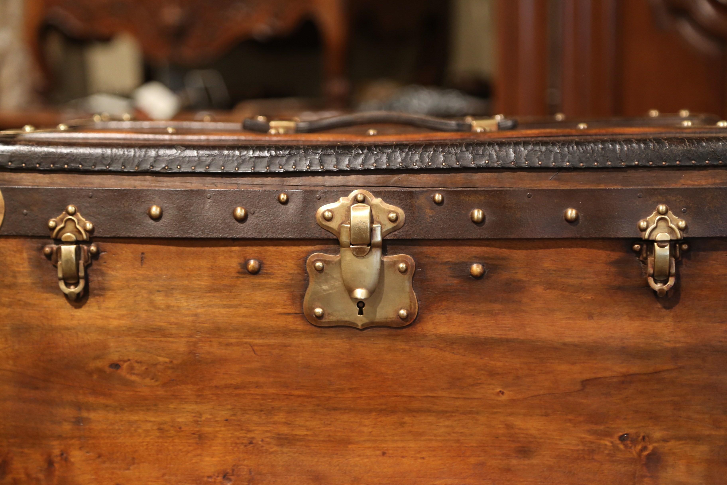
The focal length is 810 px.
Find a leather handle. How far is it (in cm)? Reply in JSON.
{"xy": [373, 120], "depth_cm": 77.9}
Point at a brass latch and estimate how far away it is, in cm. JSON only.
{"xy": [360, 267], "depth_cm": 68.2}
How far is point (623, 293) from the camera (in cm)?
68.3
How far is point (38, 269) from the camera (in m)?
0.70
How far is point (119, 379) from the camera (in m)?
0.71
